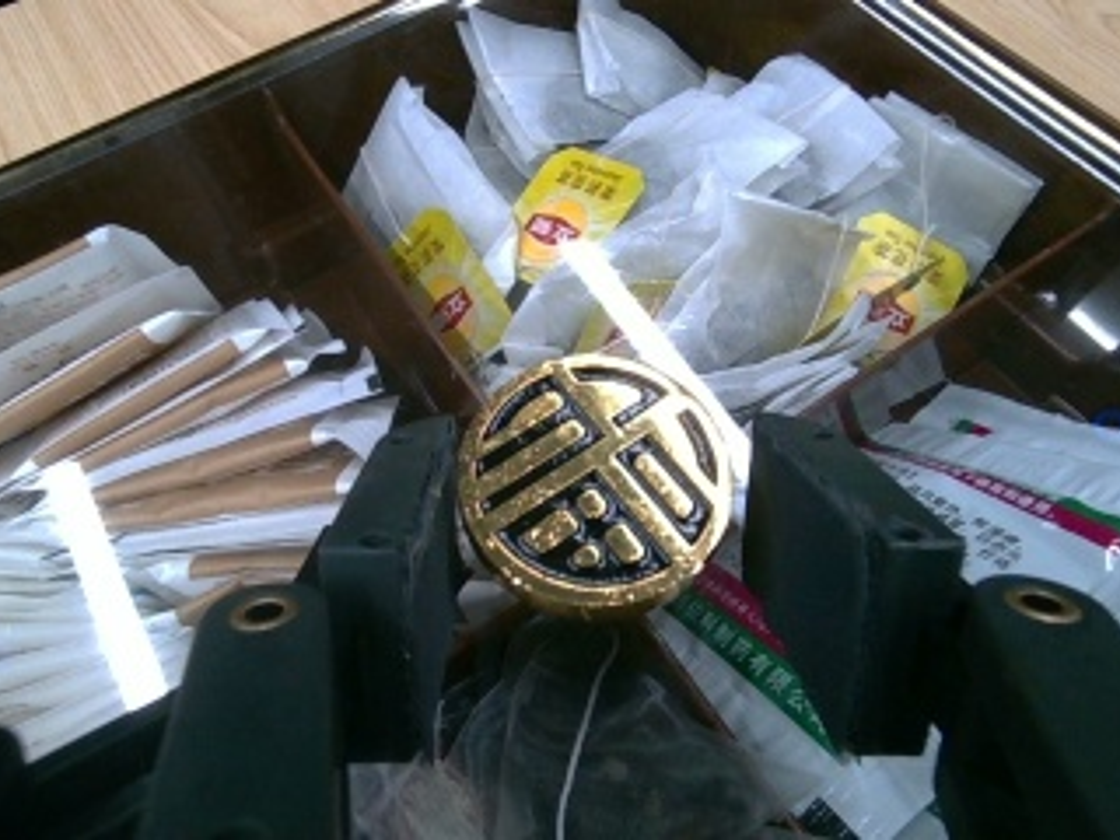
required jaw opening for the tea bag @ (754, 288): 2 cm
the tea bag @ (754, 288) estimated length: 4 cm
